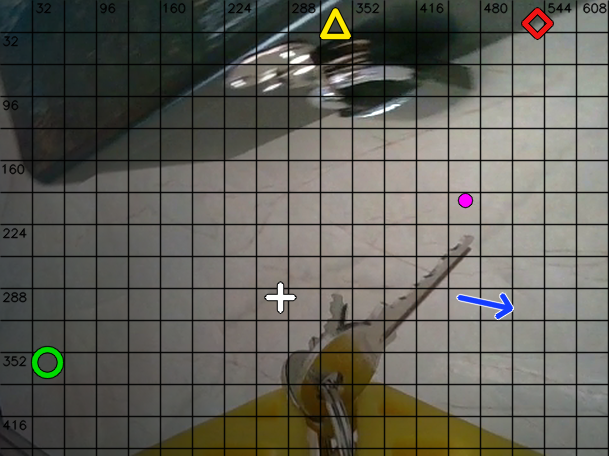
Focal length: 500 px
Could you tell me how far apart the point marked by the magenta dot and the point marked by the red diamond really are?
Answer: 5.7cm
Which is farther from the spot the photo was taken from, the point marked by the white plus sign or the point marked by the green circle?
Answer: the point marked by the green circle
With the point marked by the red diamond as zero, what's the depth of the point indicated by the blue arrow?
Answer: 2.2cm
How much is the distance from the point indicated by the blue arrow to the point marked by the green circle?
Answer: 41.6cm
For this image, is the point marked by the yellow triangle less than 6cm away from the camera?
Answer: no
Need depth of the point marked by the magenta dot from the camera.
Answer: 16.4cm
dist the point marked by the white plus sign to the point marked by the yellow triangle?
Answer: 15.5cm
